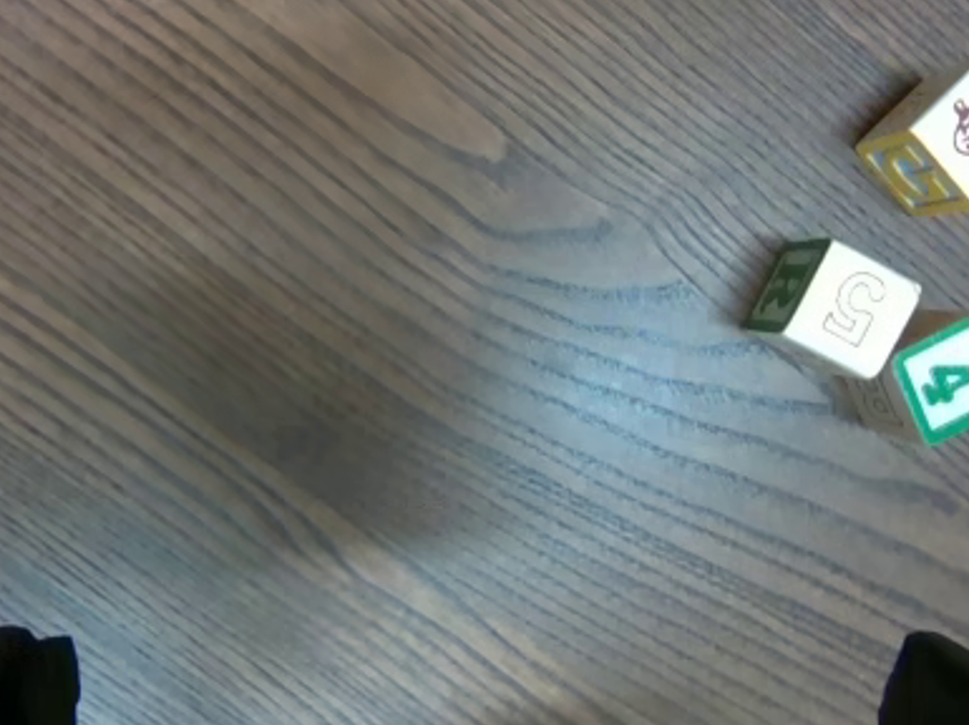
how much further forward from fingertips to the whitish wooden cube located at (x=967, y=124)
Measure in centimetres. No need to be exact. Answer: 16 cm forward.
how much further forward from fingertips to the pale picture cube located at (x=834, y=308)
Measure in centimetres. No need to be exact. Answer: 14 cm forward.
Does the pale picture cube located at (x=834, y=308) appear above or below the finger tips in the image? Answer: In the image, the pale picture cube located at (x=834, y=308) is above the finger tips.
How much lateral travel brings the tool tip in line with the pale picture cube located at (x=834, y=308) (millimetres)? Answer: Roughly 107 mm to the right for the pale picture cube located at (x=834, y=308).
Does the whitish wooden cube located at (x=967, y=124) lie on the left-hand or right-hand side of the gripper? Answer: Right!
